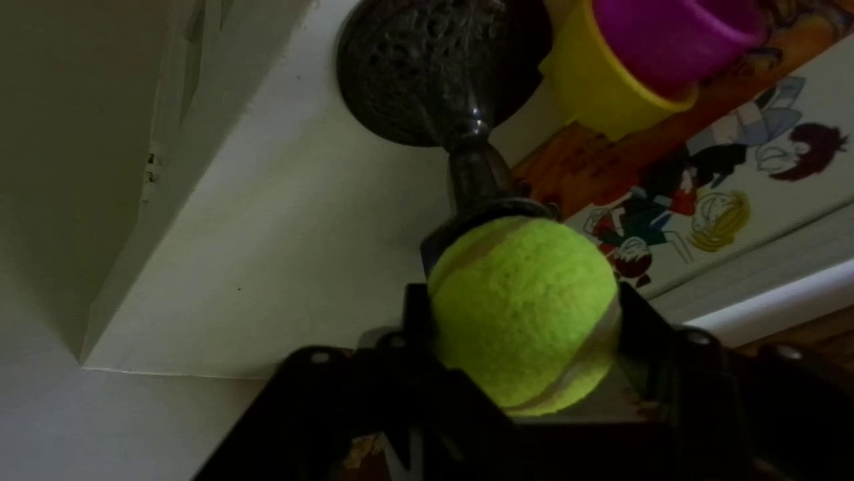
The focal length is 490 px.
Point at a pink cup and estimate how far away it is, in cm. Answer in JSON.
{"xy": [677, 39], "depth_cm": 15.6}
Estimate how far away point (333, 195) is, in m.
0.279
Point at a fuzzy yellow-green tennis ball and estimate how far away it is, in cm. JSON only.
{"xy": [520, 282], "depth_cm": 13.4}
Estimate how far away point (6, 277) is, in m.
0.419
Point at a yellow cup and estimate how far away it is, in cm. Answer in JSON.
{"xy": [606, 101], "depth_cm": 18.0}
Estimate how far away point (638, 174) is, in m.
0.213
